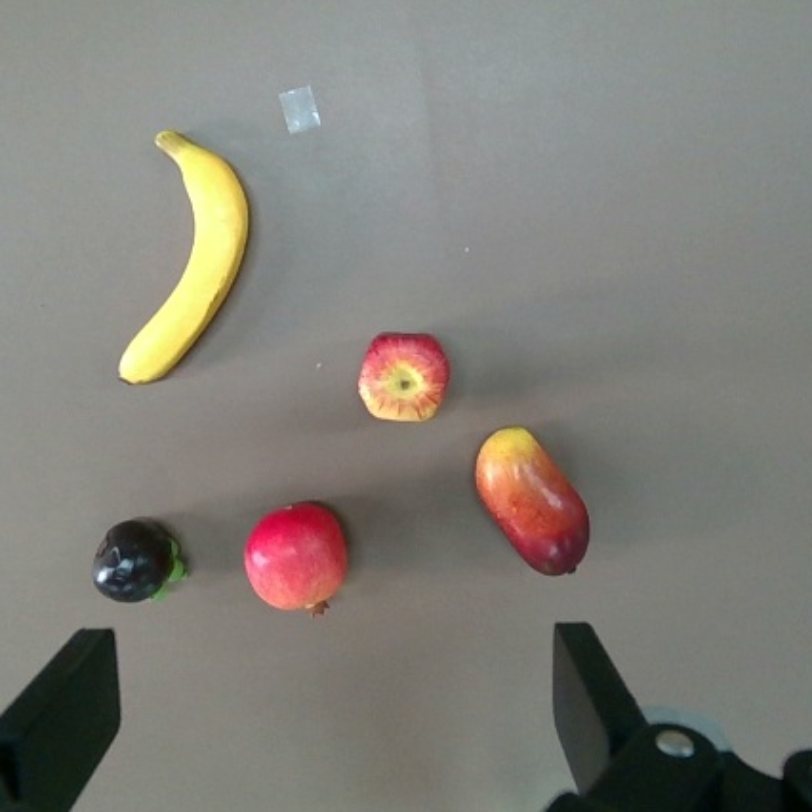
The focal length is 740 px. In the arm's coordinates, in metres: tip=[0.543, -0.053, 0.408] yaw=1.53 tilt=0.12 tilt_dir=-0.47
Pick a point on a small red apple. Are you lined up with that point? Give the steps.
Small red apple: pixel (403, 376)
Going straight down, the gripper lands at: (397, 351)
Offset right in the image ≈ 0.003 m
Offset up in the image ≈ -0.018 m
Image right, in the arm's axes = (cos(yaw), sin(yaw)) = (cos(1.53), sin(1.53)) = (0.041, 0.999)
Image up, in the arm's axes = (-sin(yaw), cos(yaw)) = (-0.999, 0.041)
Move = offset right · image right + offset up · image up = 0.003 · (0.041, 0.999) + (-0.018) · (-0.999, 0.041) = (0.018, 0.002) m
Goal = tip + move = (0.543, -0.053) + (0.018, 0.002) = (0.561, -0.051) m
Length of the move = √(0.018² + 0.002²) = 0.018 m
Lined up (within 0.02 m)? 0.018 < 0.02, so yes
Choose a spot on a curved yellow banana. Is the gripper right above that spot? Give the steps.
Curved yellow banana: pixel (195, 262)
Going straight down, the gripper lands at: (397, 351)
Offset right in the image ≈ -0.146 m
Offset up in the image ≈ 0.063 m
Image right, in the arm's axes = (cos(yaw), sin(yaw)) = (cos(1.53), sin(1.53)) = (0.041, 0.999)
Image up, in the arm's axes = (-sin(yaw), cos(yaw)) = (-0.999, 0.041)
Move = offset right · image right + offset up · image up = -0.146 · (0.041, 0.999) + 0.063 · (-0.999, 0.041) = (-0.069, -0.143) m
Goal = tip + move = (0.543, -0.053) + (-0.069, -0.143) = (0.474, -0.196) m
Length of the move = √((-0.069)² + (-0.143)²) = 0.159 m
Lined up (within 0.02 m)? 0.159 ≥ 0.02, so no
